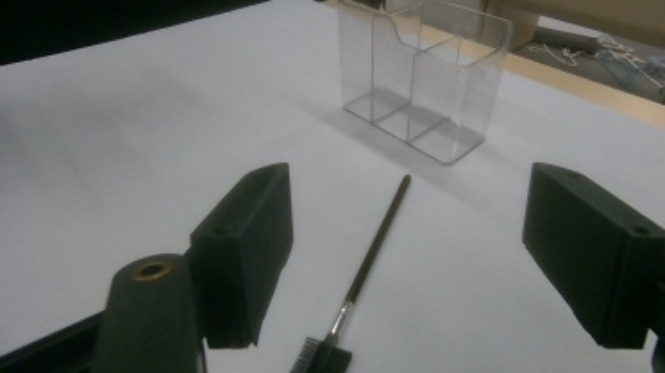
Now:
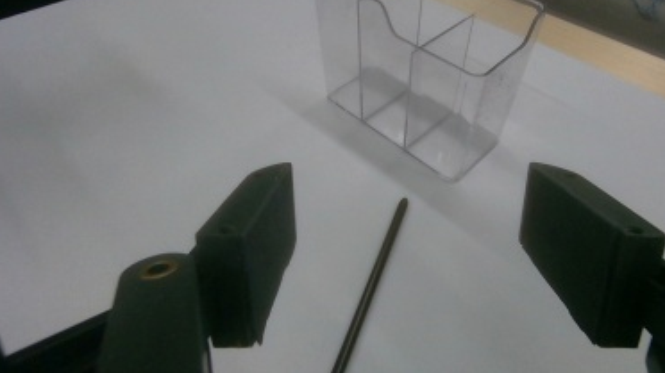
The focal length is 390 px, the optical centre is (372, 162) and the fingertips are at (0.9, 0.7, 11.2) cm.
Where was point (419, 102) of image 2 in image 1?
[418, 112]
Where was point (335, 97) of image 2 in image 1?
[349, 106]
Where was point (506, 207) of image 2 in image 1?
[495, 187]
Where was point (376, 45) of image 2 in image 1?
[385, 57]
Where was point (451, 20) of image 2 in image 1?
[444, 37]
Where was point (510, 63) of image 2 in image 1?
[489, 62]
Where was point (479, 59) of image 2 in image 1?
[467, 60]
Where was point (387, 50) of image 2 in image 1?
[394, 61]
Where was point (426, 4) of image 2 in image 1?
[424, 29]
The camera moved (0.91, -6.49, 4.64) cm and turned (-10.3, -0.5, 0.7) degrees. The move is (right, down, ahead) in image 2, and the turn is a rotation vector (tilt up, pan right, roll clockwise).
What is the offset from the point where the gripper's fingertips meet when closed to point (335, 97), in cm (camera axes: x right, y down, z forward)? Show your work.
Same point in image 1: (349, 106)
Lens distortion: small
Corrected for the turn = (349, 106) rotated by (10.3, 0.5, -0.7) degrees = (350, 32)
Parallax in y = 32 − 97 = -65 px
Pixels from centre = 32 − 162 = -130 px
Depth = (focal length × move down − pixels from centre × move ahead) / parallax = (390 × (-6.49) − (-130) × 4.64) / (-65) = (-2531.1 − (-603.2)) / (-65) = -1927.9 / (-65) = 29.7 cm
Right of the camera = (x − centre x) × depth / focal length = (335 − 372) × 29.7 / 390 = -2.8 cm
Down from the camera = (y − centre y) × depth / focal length = (97 − 162) × 29.7 / 390 = -5.0 cm
From the fingertips = (right, down, depth) − fingertips = (-2.8, -5.0, 29.7) − (0.9, 0.7, 11.2) = (-3.7, -5.7, 18.5) cm
Between the fingers? no
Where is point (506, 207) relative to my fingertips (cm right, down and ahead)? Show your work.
Same point in image 1: (495, 187)
Lens distortion: small
Corrected for the turn = (495, 187) rotated by (10.3, 0.5, -0.7) degrees = (499, 115)
Parallax in y = 115 − 207 = -92 px
Pixels from centre = 115 − 162 = -47 px
Depth = (focal length × move down − pixels from centre × move ahead) / parallax = (390 × (-6.49) − (-47) × 4.64) / (-92) = (-2531.1 − (-218.08)) / (-92) = -2313.02 / (-92) = 25.1 cm
Right of the camera = (x − centre x) × depth / focal length = (506 − 372) × 25.1 / 390 = 8.6 cm
Down from the camera = (y − centre y) × depth / focal length = (207 − 162) × 25.1 / 390 = 2.9 cm
From the fingertips = (right, down, depth) − fingertips = (8.6, 2.9, 25.1) − (0.9, 0.7, 11.2) = (7.7, 2.2, 13.9) cm
Between the fingers? no
